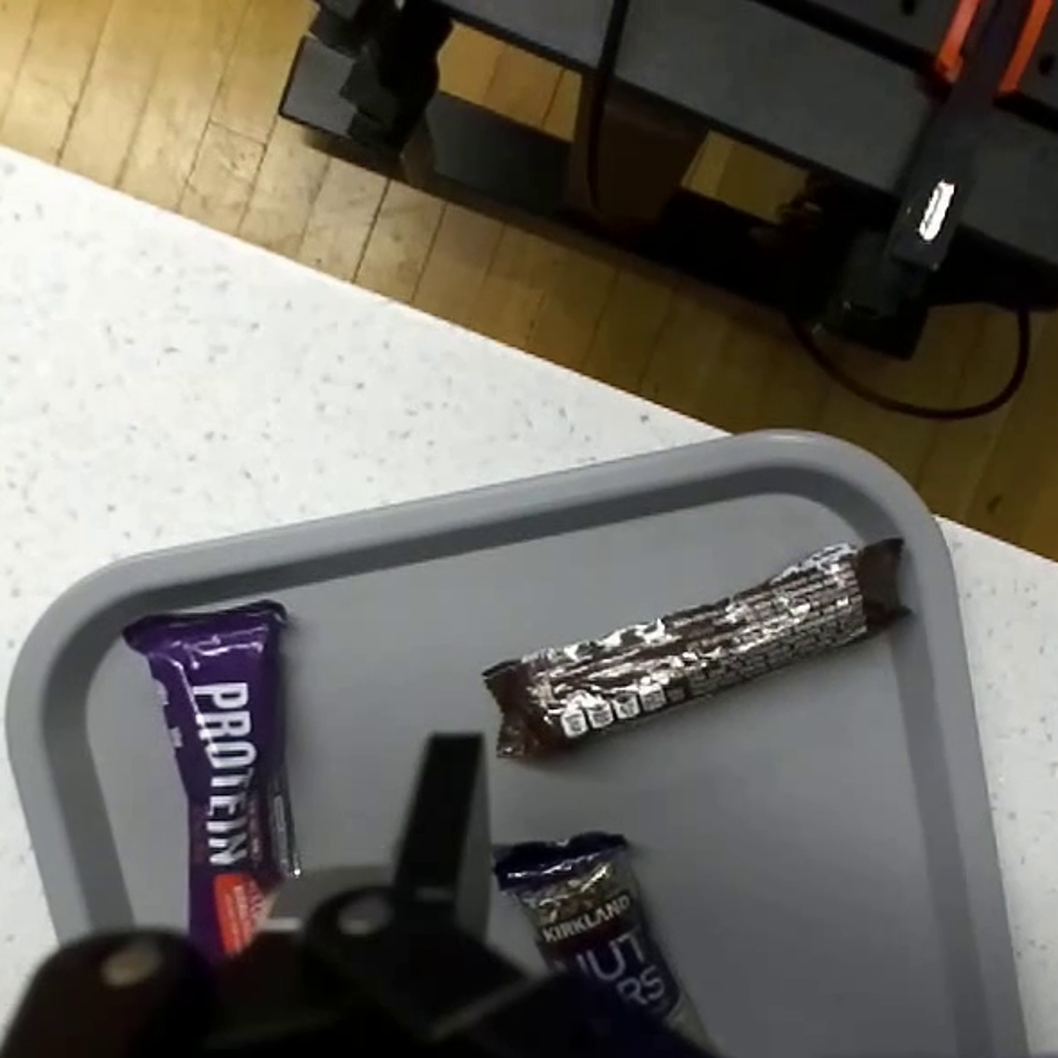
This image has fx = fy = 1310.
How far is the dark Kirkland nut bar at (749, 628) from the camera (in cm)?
41.5
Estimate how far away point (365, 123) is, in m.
0.516
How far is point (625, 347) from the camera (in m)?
1.262
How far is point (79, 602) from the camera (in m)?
0.407
